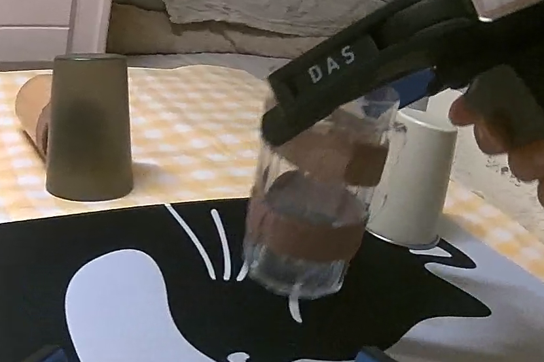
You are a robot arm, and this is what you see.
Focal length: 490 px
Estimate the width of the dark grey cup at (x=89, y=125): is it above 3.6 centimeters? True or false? true
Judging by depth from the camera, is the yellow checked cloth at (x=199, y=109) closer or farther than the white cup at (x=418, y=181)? farther
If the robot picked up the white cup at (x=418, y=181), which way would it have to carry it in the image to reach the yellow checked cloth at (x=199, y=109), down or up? up
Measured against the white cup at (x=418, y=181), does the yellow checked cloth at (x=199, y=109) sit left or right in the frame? left
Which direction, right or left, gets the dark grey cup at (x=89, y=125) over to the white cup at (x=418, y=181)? right
